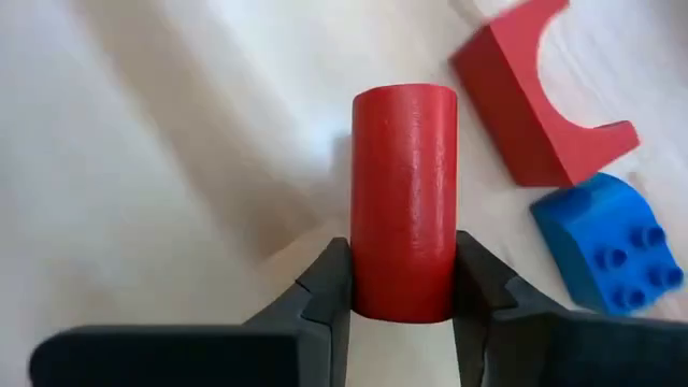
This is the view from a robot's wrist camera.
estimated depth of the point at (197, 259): 5.0 inches.
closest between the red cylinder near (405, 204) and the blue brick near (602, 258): The red cylinder.
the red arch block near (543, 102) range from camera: 4.3 inches.
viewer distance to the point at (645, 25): 5.6 inches.
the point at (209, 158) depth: 5.1 inches.
